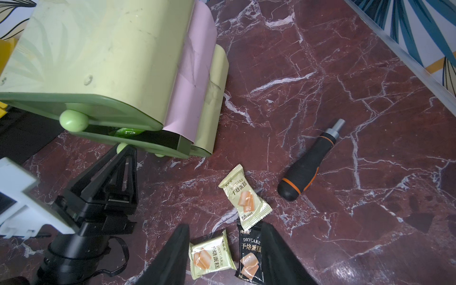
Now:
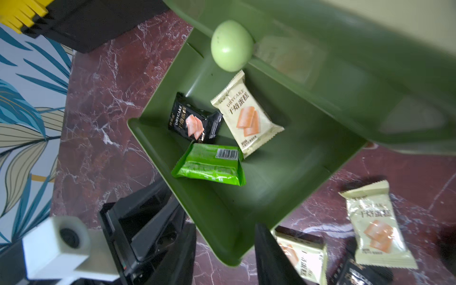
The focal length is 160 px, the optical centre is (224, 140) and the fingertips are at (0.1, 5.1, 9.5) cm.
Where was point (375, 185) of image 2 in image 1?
[234, 170]
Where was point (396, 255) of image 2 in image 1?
[259, 209]
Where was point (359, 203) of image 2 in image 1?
[229, 186]
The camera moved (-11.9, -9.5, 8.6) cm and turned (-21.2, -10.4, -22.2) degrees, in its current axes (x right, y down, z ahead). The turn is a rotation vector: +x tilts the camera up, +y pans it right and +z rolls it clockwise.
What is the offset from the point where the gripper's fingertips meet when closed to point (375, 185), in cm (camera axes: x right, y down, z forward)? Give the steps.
In image 1: (234, 170)
Lens distortion: small
With the camera's turn undone = (234, 170) rotated by (21.2, 10.4, 22.2) degrees = (262, 119)
Shift in x = 262 − 375 = -113 px
Pixels from centre = 262 − 224 = 38 px
Depth = (focal length × move right − pixels from centre × move ahead) / shift = (160 × (-11.9) − 38 × 8.6) / (-113) = (-1904 − 326.8) / (-113) = -2230.8 / (-113) = 19.7 cm
Right of the camera ≈ 18.6 cm
Down from the camera ≈ 5.2 cm
From the fingertips = (right, down, depth) − fingertips = (18.6, 5.2, 19.7) − (0.1, 5.1, 9.5) = (18.5, 0.1, 10.2) cm
Would closing now pinch that exact spot? no
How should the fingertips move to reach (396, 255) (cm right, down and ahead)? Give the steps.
In image 1: (259, 209)
Lens distortion: small
With the camera's turn undone = (259, 209) rotated by (21.2, 10.4, 22.2) degrees = (269, 161)
Shift in x = 269 − 396 = -127 px
Pixels from centre = 269 − 224 = 45 px
Depth = (focal length × move right − pixels from centre × move ahead) / shift = (160 × (-11.9) − 45 × 8.6) / (-127) = (-1904 − 387) / (-127) = -2291 / (-127) = 18.0 cm
Right of the camera ≈ 19.4 cm
Down from the camera ≈ 12.1 cm
From the fingertips = (right, down, depth) − fingertips = (19.4, 12.1, 18.0) − (0.1, 5.1, 9.5) = (19.3, 7.0, 8.5) cm
Would closing now pinch that exact spot? no
